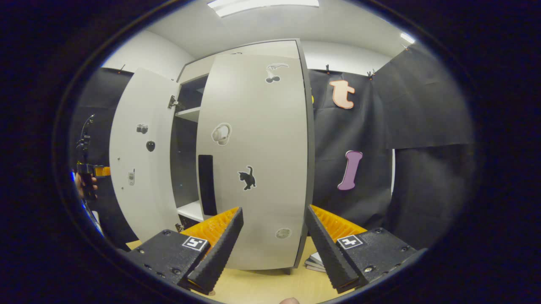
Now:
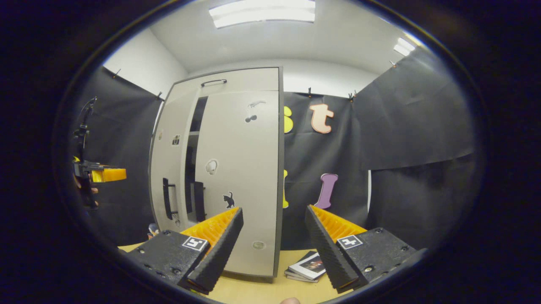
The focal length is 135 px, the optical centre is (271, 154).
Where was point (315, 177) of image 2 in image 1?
[339, 154]
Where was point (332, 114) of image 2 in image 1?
[353, 90]
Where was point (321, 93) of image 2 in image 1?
[340, 70]
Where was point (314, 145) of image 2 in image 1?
[337, 120]
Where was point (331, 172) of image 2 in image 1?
[356, 150]
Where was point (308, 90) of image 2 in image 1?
[326, 67]
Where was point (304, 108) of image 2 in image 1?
[324, 84]
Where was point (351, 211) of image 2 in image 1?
[375, 193]
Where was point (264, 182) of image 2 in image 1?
[292, 152]
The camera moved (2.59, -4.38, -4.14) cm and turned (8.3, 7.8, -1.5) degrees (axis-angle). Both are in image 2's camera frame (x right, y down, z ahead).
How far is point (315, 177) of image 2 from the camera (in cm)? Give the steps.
Match in image 1: (339, 154)
Lens distortion: too large to triangulate
Depth by eye ≈ 87.6 cm
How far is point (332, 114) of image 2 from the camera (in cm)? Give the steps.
Match in image 1: (353, 90)
Lens distortion: too large to triangulate
Depth by eye ≈ 95.5 cm
